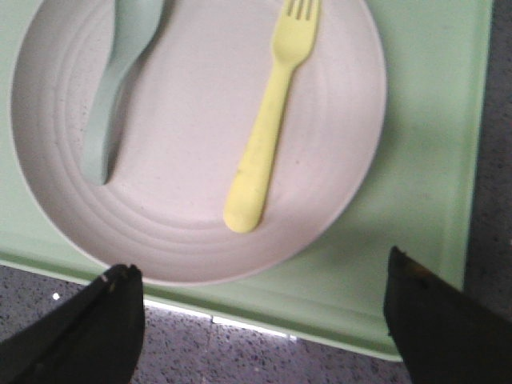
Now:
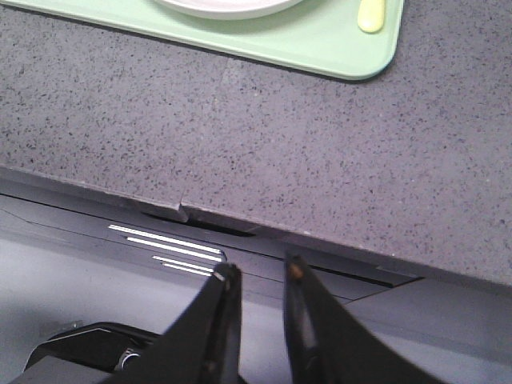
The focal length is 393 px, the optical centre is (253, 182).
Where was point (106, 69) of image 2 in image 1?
hidden
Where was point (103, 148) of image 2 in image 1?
out of view
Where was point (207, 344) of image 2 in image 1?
on the gripper
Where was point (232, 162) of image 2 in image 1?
out of view
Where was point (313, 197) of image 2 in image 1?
out of view
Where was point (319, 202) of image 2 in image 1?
out of view
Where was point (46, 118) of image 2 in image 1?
out of view
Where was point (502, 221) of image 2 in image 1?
out of view
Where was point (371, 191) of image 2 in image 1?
out of view
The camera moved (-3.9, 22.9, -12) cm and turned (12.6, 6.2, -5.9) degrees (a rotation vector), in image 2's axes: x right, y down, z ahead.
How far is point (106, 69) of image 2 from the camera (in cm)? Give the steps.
Match in image 1: hidden, so can't triangulate
Depth by eye ≈ 33.0 cm
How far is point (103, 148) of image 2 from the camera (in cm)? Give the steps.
Match in image 1: out of view, so can't triangulate
Depth by eye ≈ 30.5 cm
